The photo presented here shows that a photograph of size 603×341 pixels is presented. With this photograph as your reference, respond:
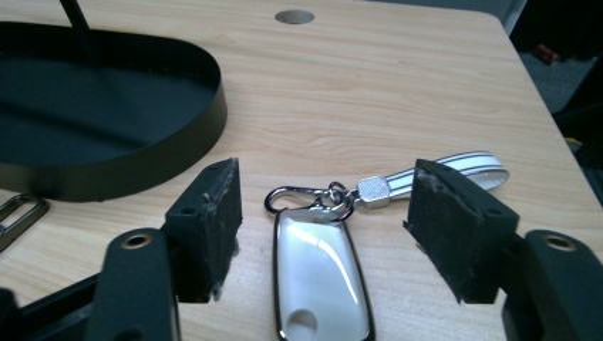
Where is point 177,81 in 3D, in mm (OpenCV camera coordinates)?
(-107, -77, 267)

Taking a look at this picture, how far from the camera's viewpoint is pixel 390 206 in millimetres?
179

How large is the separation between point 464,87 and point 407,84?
5.1cm

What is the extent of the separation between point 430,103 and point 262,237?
0.18 meters

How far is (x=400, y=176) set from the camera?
0.18 m

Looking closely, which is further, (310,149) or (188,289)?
(310,149)

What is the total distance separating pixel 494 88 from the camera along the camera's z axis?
272 millimetres

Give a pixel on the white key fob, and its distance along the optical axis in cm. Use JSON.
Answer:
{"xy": [320, 277], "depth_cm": 13.4}

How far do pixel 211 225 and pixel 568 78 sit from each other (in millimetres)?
1729

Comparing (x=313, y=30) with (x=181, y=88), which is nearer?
(x=181, y=88)

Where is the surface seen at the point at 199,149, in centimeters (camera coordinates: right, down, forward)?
(-6.5, -1.3, 20.0)

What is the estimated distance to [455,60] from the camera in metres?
0.31

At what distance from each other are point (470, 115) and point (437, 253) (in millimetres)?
198

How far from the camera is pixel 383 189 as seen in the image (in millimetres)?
176

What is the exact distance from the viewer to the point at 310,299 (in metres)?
0.13

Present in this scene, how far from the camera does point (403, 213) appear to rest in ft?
0.58

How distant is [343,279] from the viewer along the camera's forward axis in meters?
0.13

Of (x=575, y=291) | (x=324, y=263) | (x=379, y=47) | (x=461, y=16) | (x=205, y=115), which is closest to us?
(x=575, y=291)
